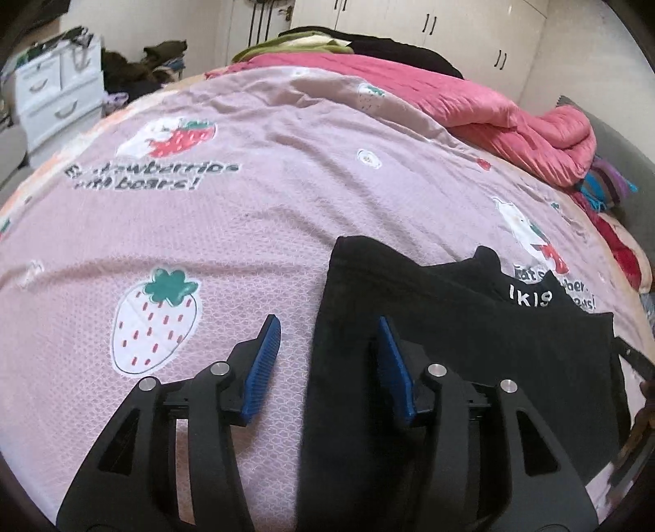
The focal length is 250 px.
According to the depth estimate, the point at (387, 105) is 40.7 centimetres from the camera.
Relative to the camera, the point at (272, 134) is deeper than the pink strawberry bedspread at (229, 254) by 12.3 centimetres.
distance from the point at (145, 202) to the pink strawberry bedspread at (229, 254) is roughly 11.0 centimetres
